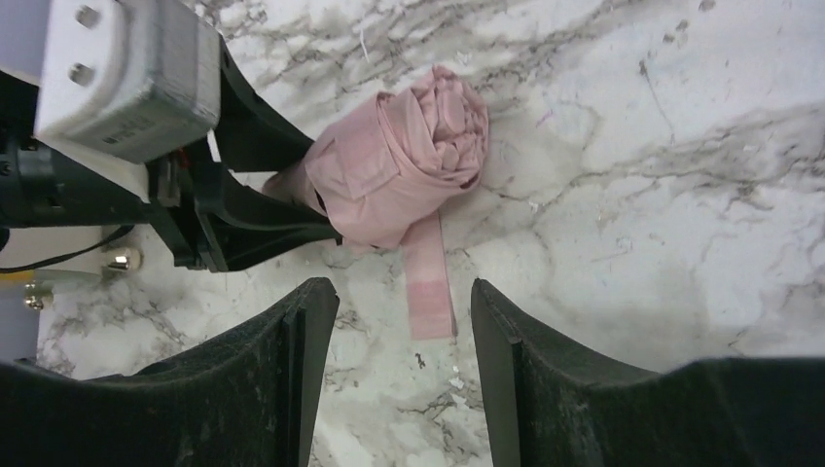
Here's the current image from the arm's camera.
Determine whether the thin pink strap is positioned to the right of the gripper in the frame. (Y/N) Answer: Y
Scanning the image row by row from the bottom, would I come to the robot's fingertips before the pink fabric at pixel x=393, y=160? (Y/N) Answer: Y
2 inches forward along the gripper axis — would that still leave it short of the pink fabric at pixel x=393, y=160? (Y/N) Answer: Y
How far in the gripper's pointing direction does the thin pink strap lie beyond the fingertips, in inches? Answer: 2.1 inches
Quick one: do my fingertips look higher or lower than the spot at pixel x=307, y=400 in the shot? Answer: higher
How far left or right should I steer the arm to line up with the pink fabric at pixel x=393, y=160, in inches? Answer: 0.2 inches to the left
